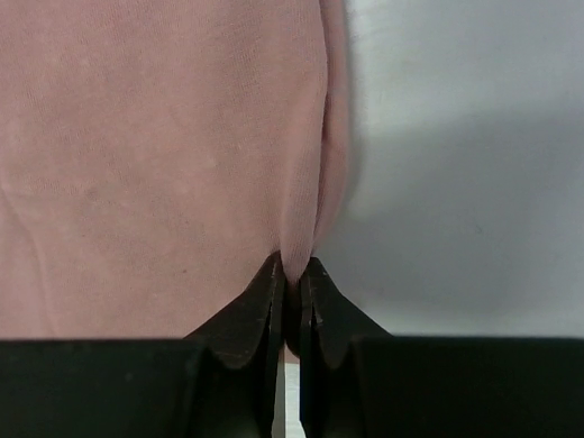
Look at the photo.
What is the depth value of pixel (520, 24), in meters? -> Its depth is about 0.11 meters.
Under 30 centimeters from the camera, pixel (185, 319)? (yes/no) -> Yes.
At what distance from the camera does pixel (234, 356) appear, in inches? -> 3 inches or so.
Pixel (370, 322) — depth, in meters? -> Estimated at 0.09 meters.
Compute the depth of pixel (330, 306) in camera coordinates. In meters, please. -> Roughly 0.10 meters.
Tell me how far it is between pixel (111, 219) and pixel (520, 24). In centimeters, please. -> That's roughly 14 centimeters.
